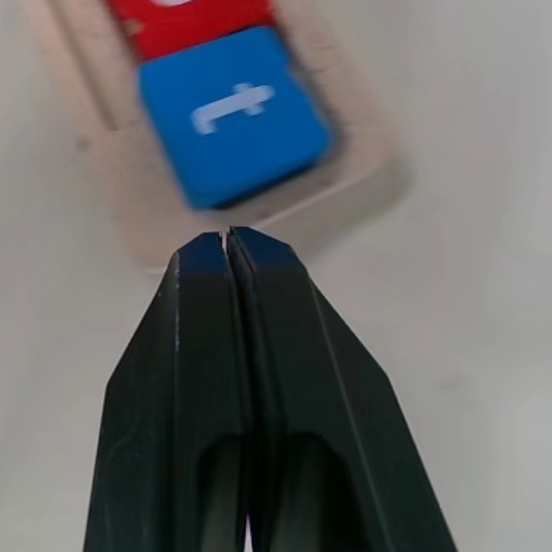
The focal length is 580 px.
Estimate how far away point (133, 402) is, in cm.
6.3
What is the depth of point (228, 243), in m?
0.096
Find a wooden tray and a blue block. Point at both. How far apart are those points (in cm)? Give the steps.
Wooden tray: pixel (81, 39), depth ≈ 13.7 cm
Blue block: pixel (239, 127), depth ≈ 12.0 cm
Gap across the image ≈ 4.3 cm
Depth gap = 13.7 - 12.0 = 1.7 cm
Straight-line distance = sqrt(gap across the image^2 + depth gap^2) = sqrt(4.3^2 + 1.7^2) = 4.6 cm
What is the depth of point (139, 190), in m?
0.124
